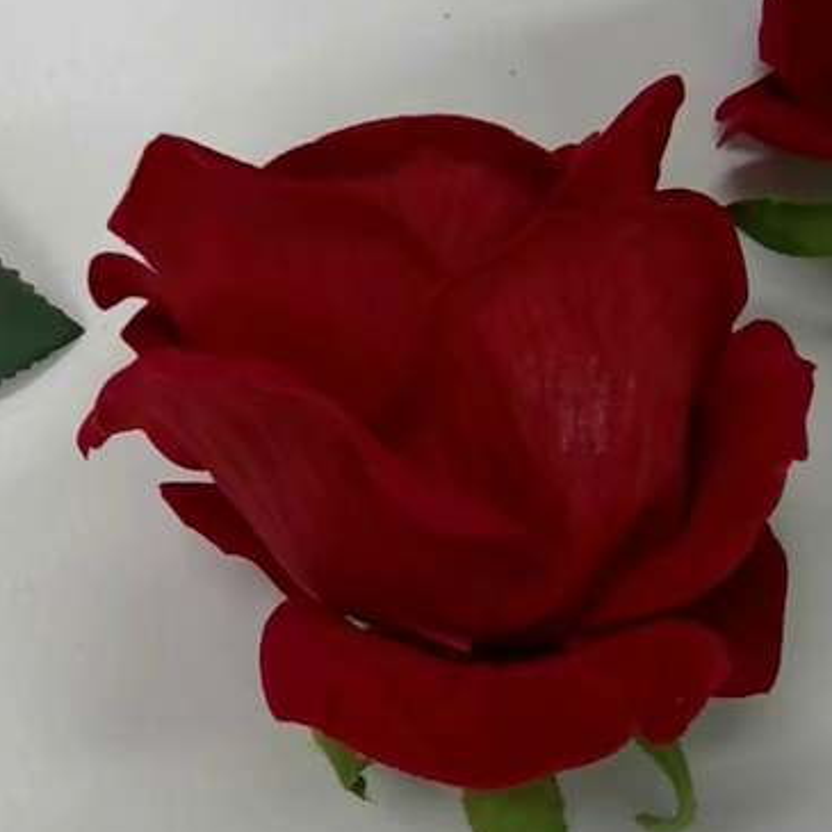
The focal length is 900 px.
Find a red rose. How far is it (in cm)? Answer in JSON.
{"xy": [493, 459], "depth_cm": 8.7}
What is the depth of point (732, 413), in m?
0.097
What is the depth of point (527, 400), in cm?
8.6
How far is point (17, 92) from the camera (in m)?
0.159
